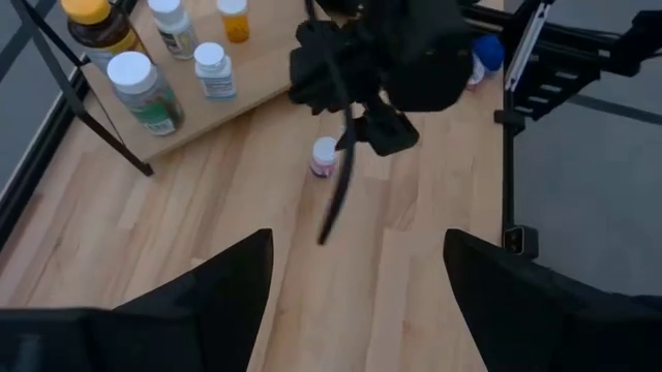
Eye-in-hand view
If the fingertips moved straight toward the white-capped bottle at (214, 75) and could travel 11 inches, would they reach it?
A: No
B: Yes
A
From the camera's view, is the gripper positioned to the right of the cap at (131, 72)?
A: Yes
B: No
A
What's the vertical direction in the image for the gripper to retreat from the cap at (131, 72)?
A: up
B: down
B
